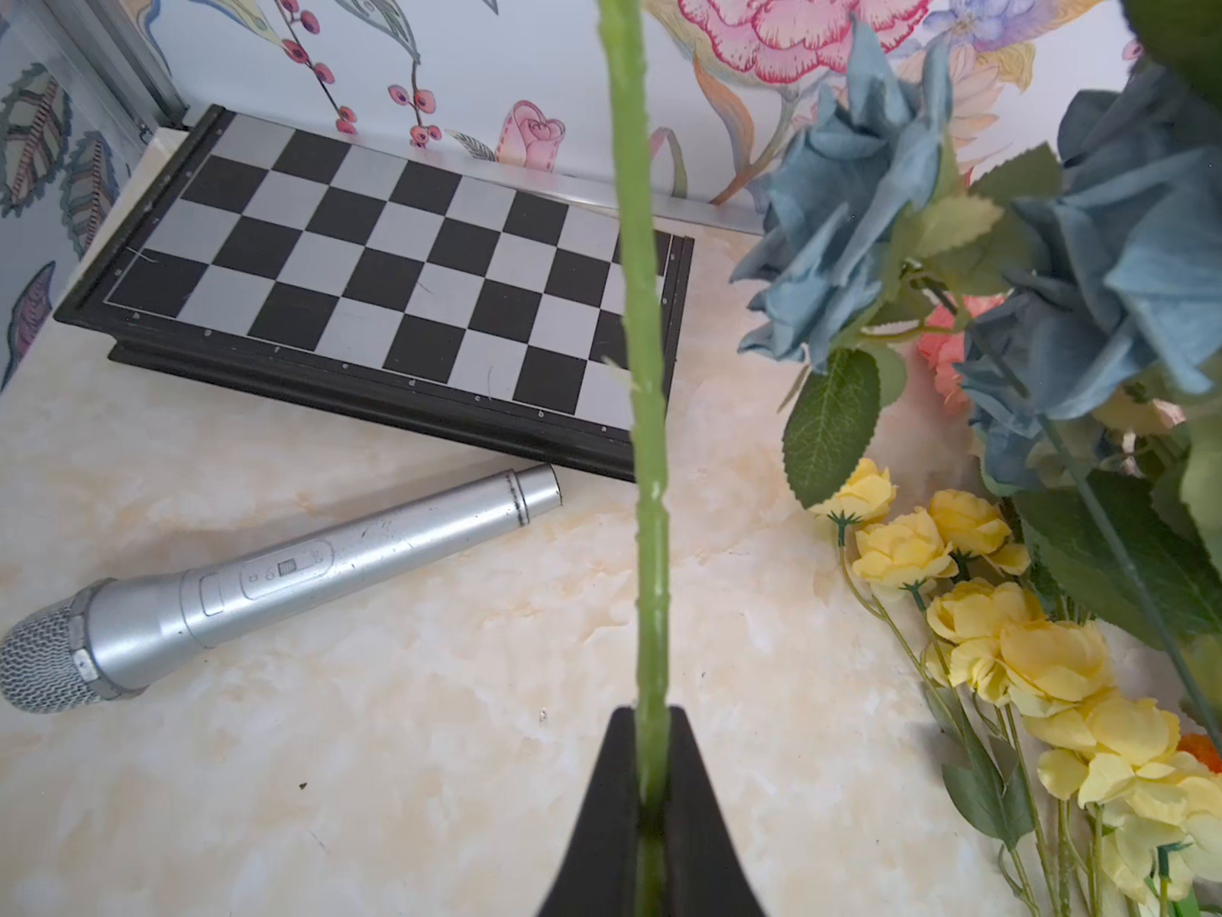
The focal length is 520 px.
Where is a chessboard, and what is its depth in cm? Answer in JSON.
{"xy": [330, 275], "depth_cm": 29.4}
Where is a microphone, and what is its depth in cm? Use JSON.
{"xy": [105, 641], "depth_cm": 20.9}
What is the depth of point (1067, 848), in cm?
27.3
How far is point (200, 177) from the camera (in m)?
0.303
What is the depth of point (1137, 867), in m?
0.239
